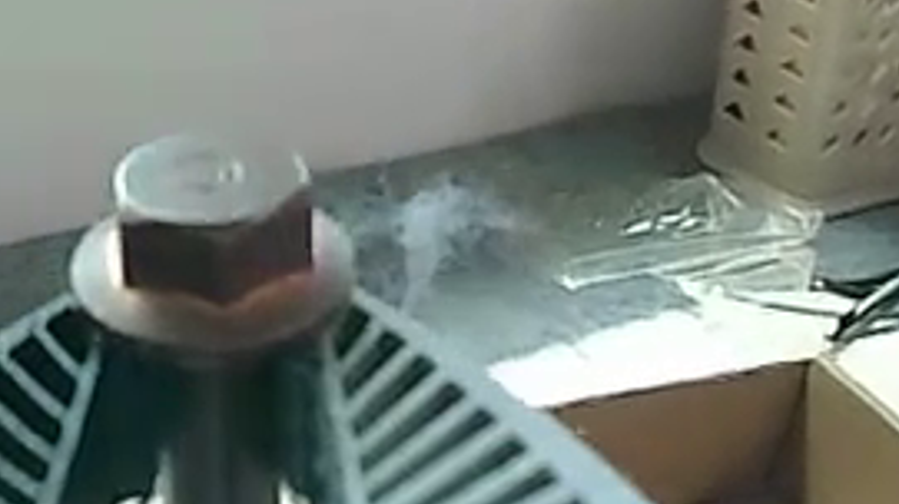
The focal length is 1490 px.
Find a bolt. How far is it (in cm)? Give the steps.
Pixel: (210, 227)
Opposite edges: (119, 226), (311, 216)
Size in pixels = √((311 - 119)² + (226 - 216)²) = 192 px
True size ≈ 1.5 cm
Depth = focal length · true size / size in pixels = 1490 · 1.5 / 192 = 11.6 cm
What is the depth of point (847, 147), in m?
0.623
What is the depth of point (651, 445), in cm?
42.7
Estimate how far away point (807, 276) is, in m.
0.574
